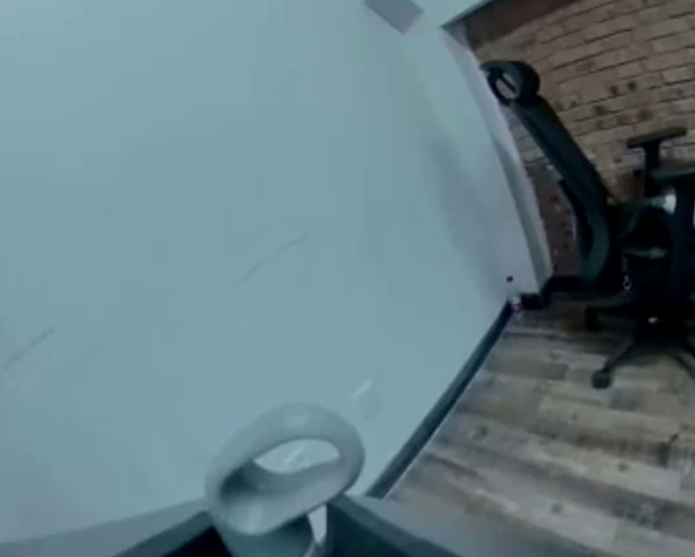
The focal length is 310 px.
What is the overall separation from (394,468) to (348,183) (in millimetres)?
974

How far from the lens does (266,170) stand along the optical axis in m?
0.82

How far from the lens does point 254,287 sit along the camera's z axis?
29.65 inches

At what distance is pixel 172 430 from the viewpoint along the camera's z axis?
1.879 ft

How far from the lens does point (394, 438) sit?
3.359 feet

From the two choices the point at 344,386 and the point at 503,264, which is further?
the point at 503,264

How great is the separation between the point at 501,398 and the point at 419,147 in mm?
1056

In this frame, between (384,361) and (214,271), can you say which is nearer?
(214,271)

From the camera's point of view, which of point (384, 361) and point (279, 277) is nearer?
point (279, 277)

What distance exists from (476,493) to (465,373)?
1.802ft

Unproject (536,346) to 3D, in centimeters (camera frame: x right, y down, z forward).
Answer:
(89.3, 28.6, 139.1)

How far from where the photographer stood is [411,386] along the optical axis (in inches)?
43.24

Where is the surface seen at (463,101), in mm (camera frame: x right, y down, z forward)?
(530, -794, 1371)

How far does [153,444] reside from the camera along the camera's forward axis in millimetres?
540

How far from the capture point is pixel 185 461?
1.891 feet

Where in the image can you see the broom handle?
[287, 530]

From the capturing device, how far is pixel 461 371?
1.32 metres

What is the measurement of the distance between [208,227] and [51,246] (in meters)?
0.34
